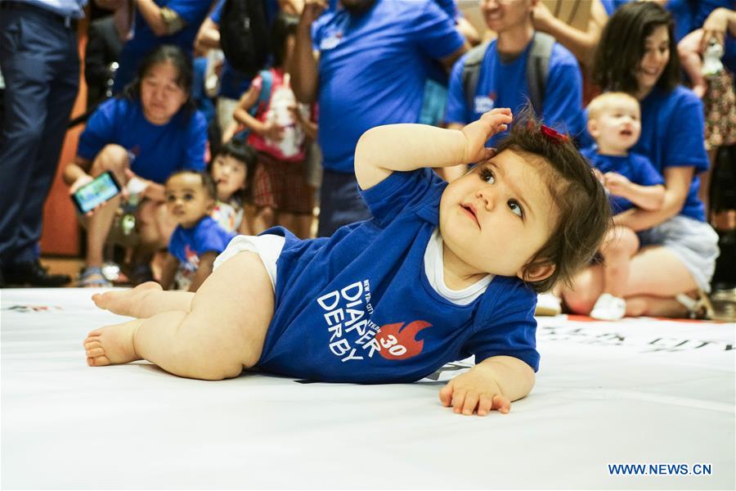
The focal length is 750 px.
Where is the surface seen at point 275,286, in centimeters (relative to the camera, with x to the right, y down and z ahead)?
(-15, 7, 123)

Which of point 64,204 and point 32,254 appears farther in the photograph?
point 64,204

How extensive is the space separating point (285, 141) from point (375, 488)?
132 inches

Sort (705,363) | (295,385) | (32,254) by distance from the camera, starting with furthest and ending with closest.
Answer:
(32,254) > (705,363) > (295,385)

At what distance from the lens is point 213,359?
1146mm

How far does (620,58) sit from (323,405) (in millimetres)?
2397

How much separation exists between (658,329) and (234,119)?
2.61 m

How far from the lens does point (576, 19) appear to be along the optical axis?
3.56 m

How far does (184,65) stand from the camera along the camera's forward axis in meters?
3.61

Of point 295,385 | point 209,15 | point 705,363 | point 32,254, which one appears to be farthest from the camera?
point 209,15

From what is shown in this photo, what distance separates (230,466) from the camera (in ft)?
2.40

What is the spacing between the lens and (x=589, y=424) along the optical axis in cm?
97

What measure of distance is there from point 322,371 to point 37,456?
1.77 feet

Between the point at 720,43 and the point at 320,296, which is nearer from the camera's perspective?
the point at 320,296

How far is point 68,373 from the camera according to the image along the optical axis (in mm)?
1142

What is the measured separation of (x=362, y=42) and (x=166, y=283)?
4.32ft

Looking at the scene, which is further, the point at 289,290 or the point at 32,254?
the point at 32,254

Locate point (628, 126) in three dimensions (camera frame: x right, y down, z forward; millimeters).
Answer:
(970, -443, 2781)

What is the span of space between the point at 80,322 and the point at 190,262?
3.77ft

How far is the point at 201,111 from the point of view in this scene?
436 cm

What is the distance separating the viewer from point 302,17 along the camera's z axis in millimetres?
3283

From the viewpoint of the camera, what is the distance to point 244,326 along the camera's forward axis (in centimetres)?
117

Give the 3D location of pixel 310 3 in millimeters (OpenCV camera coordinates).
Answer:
(-249, -1044, 3227)
